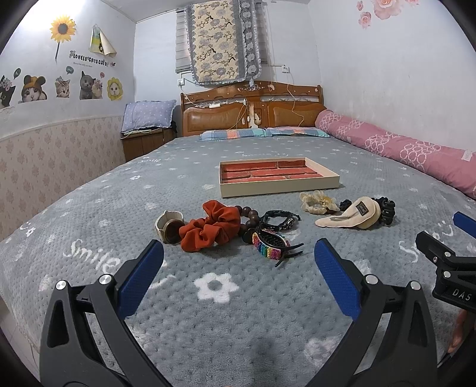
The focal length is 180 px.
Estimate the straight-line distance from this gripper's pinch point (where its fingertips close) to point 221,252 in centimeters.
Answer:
14.1

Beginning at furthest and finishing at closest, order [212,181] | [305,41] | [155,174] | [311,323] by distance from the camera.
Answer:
[305,41], [155,174], [212,181], [311,323]

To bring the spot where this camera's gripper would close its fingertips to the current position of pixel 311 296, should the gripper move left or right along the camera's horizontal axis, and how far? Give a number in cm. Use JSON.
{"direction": "right", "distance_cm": 8.3}

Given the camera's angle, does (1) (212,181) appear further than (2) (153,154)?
No

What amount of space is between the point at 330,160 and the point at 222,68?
1.846m

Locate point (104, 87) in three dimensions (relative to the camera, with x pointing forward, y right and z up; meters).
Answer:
(1.397, -1.485, 1.144)

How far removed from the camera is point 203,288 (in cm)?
19.4

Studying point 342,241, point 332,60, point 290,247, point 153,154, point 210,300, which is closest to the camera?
point 210,300

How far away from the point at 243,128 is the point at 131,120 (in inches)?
53.49

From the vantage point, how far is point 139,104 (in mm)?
1884

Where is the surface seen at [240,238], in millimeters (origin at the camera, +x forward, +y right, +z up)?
(291, 4, -80)

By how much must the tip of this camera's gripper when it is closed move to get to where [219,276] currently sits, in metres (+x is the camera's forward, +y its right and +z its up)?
(0.082, -0.024, -0.073)

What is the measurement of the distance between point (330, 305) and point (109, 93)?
7.944 feet

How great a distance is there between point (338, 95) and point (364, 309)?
2.181 metres

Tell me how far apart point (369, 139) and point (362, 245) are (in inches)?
43.92

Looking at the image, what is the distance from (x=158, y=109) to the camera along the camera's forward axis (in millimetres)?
1874

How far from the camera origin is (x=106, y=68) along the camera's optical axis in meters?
1.352

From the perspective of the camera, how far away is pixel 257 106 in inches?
79.20

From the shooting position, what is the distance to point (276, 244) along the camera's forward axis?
24.5 cm

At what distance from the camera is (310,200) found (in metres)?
0.367

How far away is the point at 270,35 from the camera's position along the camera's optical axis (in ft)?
5.736

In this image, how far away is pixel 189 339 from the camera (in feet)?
0.419

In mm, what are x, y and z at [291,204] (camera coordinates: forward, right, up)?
(399, 121, -33)

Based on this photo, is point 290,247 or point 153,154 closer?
point 290,247

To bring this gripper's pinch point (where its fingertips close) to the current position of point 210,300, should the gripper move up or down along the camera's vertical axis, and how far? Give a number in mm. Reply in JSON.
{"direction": "down", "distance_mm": 88}

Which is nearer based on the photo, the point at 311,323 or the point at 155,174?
the point at 311,323

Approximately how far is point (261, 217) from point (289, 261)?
0.134m
